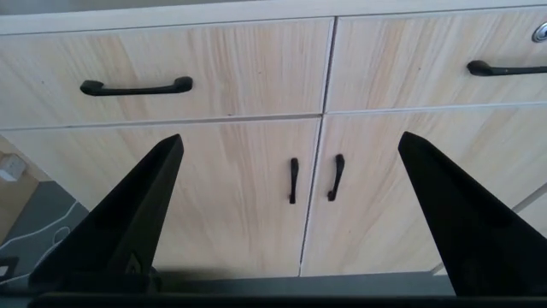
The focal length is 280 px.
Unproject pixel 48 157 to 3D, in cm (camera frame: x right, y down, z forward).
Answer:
(-38.0, 0.8, 46.8)

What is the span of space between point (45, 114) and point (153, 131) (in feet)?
0.490

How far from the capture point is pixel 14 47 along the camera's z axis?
31.5cm

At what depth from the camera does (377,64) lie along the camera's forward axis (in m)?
0.341

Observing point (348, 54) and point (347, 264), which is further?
point (347, 264)

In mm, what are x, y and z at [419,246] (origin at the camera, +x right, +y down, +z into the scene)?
(418, 267, 794)

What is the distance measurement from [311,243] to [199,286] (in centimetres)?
52.1

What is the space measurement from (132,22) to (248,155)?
249 millimetres

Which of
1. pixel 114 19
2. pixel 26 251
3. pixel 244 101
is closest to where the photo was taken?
pixel 114 19

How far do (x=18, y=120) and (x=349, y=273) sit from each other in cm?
98.4

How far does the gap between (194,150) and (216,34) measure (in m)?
0.203

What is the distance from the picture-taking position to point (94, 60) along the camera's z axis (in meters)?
0.332

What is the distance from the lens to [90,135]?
1.404ft

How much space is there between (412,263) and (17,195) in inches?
66.31

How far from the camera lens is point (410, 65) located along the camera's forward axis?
0.344m

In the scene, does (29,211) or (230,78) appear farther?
(29,211)

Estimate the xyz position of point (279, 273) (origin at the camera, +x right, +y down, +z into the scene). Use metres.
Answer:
(0.021, 0.408, 0.948)

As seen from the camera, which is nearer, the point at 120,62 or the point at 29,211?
the point at 120,62

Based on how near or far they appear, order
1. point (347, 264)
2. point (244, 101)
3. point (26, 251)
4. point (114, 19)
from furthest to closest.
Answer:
point (26, 251) > point (347, 264) > point (244, 101) > point (114, 19)

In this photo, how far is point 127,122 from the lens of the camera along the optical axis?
0.408 meters

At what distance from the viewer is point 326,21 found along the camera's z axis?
0.987 feet

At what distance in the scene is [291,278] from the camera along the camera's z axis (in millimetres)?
995

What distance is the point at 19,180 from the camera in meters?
1.281
